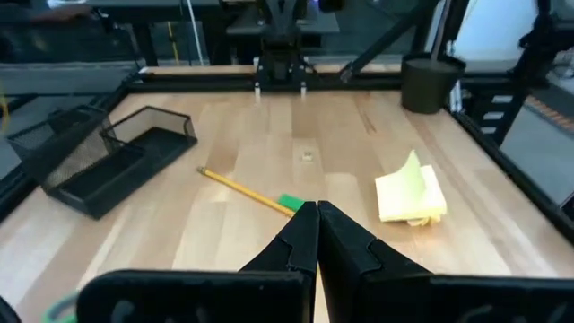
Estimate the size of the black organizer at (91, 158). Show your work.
True span ≈ 20.1 cm
Opposite edges: (42, 186), (145, 107)
Span in the image = √((145 − 42)² + (186 − 107)²) = 130 px
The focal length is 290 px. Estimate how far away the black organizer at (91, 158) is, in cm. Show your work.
Distance from the camera = focal length × true span ÷ span in the image = 290 × 20.1 ÷ 130 = 44.8 cm
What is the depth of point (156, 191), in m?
0.42
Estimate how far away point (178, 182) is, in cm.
43.3
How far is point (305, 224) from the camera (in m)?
0.08
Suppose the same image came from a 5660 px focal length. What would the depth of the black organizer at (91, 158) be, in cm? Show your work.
Distance from the camera = focal length × true span ÷ span in the image = 5660 × 20.1 ÷ 130 = 875.1 cm
